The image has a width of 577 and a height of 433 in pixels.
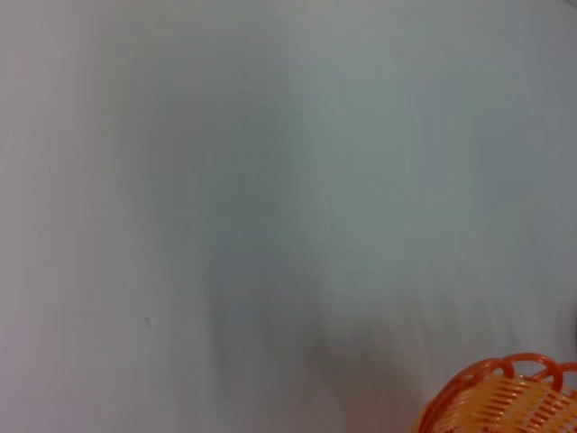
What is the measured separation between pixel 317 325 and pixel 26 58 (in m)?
0.156

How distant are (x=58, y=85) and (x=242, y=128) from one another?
0.260 ft

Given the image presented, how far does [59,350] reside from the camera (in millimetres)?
176

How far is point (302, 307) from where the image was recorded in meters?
0.240

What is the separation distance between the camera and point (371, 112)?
0.308 metres

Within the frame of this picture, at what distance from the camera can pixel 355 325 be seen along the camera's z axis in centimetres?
25.7

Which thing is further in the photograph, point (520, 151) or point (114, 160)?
point (520, 151)

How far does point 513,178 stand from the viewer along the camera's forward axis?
0.387 metres

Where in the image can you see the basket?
(505, 397)

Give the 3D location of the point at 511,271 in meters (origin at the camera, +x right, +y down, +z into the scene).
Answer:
(0.145, 0.033, 0.352)

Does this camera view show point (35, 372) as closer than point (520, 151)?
Yes

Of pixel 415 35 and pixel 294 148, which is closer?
pixel 294 148

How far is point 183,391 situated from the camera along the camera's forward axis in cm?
19.7

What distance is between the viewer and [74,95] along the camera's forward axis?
204 mm

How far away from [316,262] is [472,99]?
20.1cm

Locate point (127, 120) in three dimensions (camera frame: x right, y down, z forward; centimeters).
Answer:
(-6.0, -3.8, 21.4)

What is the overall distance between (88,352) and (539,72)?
42.8 centimetres

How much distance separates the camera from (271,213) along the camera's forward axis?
244mm
